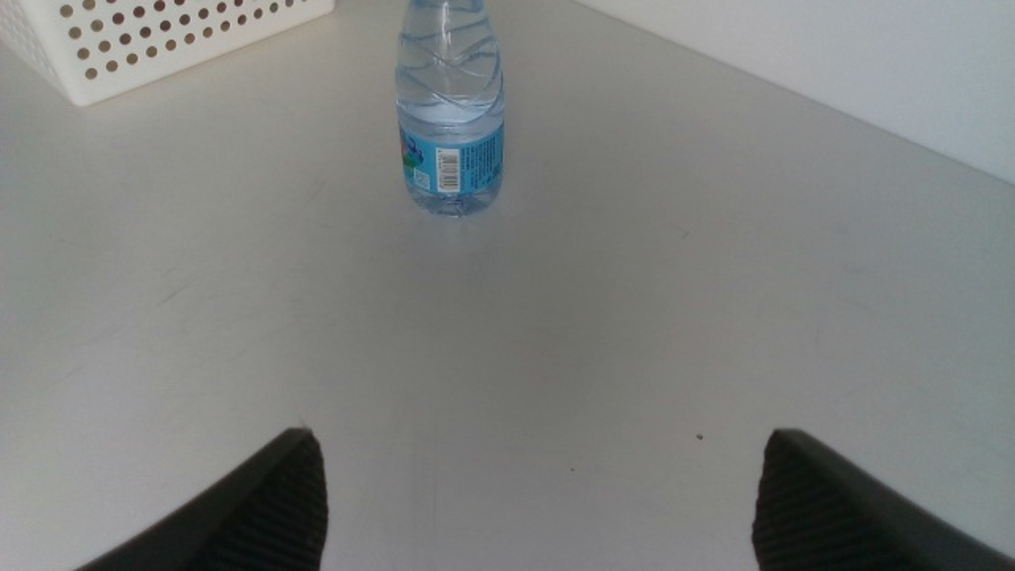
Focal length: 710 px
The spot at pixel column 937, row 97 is 3.7 cm above the table.
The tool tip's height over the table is 19.8 cm.
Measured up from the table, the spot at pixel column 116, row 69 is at 2.5 cm.
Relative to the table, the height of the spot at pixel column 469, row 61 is 10.5 cm.
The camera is 30.6 cm above the table.
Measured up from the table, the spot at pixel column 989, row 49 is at 8.0 cm.
